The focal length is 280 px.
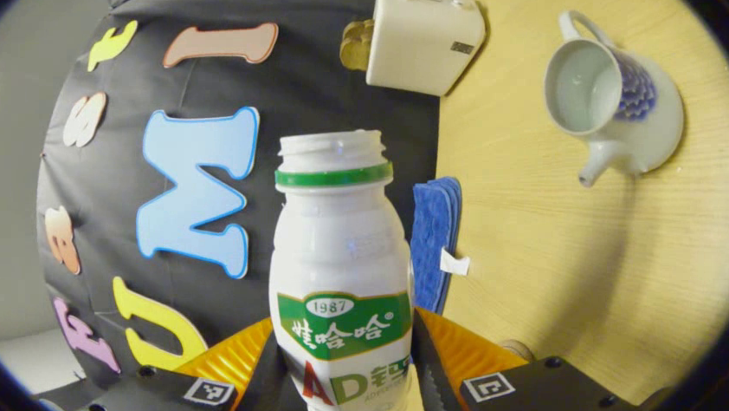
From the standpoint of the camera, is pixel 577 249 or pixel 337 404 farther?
pixel 577 249

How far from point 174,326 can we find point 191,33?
34.49 inches

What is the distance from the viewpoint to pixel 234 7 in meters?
0.477

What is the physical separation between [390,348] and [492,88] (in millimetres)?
372

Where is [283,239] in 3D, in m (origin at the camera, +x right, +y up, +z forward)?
(-0.028, -0.014, 0.092)

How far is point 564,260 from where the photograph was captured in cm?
18.4

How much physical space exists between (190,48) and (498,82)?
2.297ft

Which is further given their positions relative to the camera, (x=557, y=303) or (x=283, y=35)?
(x=283, y=35)

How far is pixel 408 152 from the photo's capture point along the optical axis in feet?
1.769

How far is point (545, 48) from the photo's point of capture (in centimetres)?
19.1

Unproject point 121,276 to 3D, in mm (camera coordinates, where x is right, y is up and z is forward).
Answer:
(-656, -230, 514)

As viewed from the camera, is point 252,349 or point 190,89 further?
point 190,89

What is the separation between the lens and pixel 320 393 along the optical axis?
0.091m

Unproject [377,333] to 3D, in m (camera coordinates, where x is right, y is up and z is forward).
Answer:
(0.005, -0.052, 0.089)

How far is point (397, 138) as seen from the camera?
53.5 cm

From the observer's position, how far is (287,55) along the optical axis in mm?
504

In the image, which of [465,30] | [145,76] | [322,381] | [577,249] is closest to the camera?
[322,381]

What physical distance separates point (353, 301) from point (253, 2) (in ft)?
2.576

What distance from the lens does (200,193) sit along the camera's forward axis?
50.5cm

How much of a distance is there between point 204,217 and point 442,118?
54.6 cm

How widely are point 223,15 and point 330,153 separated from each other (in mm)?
752

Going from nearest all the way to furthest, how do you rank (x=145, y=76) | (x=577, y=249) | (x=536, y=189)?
(x=577, y=249) → (x=536, y=189) → (x=145, y=76)

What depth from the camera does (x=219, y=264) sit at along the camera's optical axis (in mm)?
520
